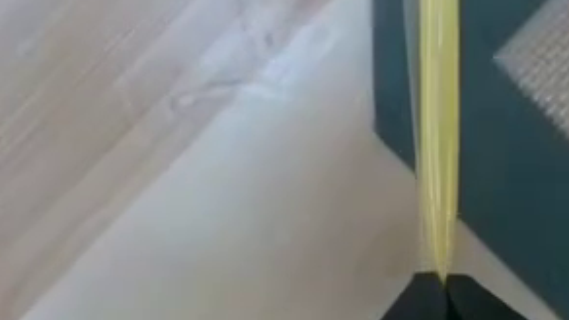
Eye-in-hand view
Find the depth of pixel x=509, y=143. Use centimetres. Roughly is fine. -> 12cm.
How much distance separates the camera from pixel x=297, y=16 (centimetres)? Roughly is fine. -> 12cm.
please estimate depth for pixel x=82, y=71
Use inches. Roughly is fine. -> 5in.
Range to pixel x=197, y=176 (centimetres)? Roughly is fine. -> 12cm.
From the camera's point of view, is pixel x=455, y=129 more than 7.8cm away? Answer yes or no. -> Yes.
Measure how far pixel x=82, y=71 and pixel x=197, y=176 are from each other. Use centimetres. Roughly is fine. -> 3cm.
